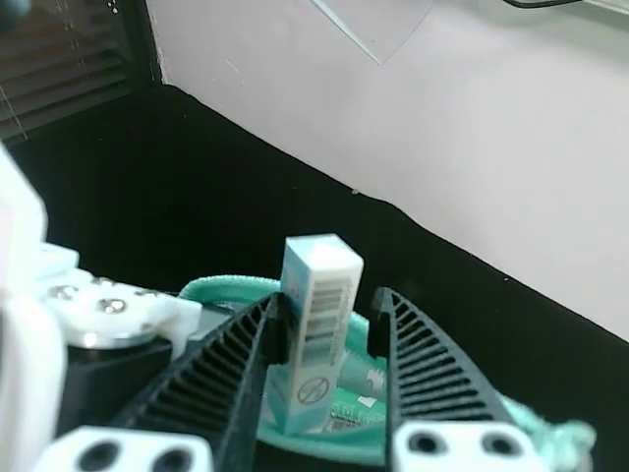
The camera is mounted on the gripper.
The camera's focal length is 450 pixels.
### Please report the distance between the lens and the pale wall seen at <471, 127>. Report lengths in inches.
15.3in

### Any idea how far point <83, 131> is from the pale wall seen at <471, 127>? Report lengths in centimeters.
51.8cm

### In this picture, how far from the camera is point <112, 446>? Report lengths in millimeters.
73mm

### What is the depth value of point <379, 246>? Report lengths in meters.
0.475m

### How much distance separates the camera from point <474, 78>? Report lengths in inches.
14.2in

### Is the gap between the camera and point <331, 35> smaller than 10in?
no

